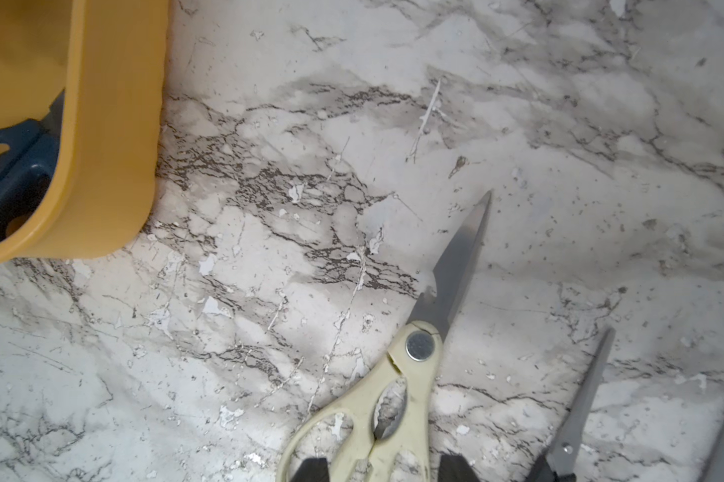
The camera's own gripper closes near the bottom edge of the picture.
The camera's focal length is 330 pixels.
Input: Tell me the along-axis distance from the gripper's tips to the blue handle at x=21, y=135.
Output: 137 mm.
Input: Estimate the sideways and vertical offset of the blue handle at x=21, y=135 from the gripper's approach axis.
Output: Left by 198 mm, up by 77 mm.
